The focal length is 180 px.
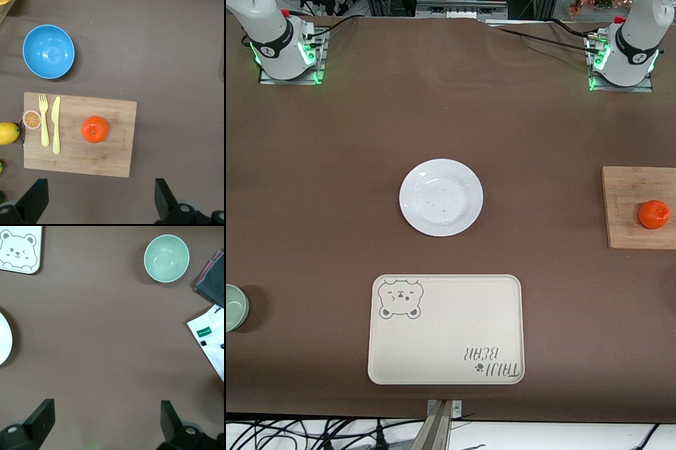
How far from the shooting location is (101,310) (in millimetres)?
567

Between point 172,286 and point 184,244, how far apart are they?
11.5 cm

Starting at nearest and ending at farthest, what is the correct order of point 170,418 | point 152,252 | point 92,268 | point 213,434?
point 170,418
point 152,252
point 92,268
point 213,434

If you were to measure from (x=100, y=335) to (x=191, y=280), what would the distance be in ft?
1.063

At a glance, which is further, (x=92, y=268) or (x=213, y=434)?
(x=213, y=434)

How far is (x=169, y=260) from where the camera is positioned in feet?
1.686

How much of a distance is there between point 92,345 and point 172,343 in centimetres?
26.1

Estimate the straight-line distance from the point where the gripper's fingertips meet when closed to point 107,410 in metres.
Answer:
0.512

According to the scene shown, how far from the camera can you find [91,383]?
24.40 inches

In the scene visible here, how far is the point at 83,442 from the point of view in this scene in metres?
0.670

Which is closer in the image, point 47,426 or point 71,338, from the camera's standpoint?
point 47,426

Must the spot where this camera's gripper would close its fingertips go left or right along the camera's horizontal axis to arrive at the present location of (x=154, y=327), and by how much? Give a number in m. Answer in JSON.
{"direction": "right", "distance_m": 0.138}

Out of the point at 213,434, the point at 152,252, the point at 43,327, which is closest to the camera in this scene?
the point at 152,252

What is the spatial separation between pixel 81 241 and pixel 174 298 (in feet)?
1.067

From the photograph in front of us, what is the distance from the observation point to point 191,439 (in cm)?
9.5

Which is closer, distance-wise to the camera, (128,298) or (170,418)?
(170,418)

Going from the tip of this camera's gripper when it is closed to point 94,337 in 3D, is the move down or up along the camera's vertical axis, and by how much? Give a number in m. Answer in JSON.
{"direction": "up", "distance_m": 0.063}

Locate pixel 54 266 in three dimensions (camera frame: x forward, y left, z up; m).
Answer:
(0.550, 0.171, 0.215)

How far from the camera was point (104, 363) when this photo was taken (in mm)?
602

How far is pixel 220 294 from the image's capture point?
519 millimetres

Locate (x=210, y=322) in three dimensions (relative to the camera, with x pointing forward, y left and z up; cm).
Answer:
(54.2, -30.4, 4.8)

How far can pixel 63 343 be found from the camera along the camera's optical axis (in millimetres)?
597

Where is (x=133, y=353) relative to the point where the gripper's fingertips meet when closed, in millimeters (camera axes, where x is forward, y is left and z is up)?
(424, -72, 11)

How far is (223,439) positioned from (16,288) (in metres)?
0.631

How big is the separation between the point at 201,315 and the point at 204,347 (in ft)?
0.340

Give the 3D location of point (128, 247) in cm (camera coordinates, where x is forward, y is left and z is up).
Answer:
(52.6, -4.9, 26.5)

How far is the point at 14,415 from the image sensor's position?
2.178ft
